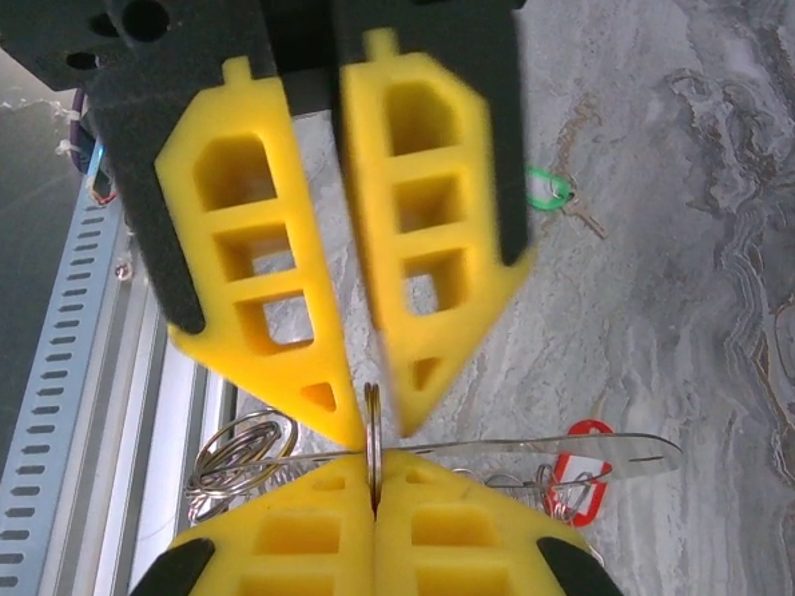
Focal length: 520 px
Operator: Checking alignment with the green key tag at pixel (549, 193): does the arm go left or right?
Robot: right
Operator: How far to go forward till I'm level with the green key tag at pixel (549, 193) in inches?
Robot: 8.7
